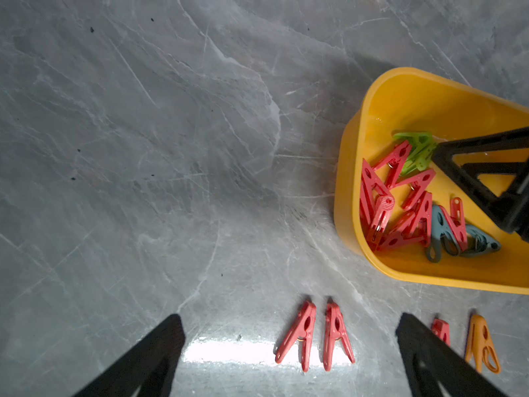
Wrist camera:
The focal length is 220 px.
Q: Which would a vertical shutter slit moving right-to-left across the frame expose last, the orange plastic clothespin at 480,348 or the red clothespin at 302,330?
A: the red clothespin
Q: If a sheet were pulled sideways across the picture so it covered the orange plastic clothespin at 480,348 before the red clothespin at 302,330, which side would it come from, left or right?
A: right
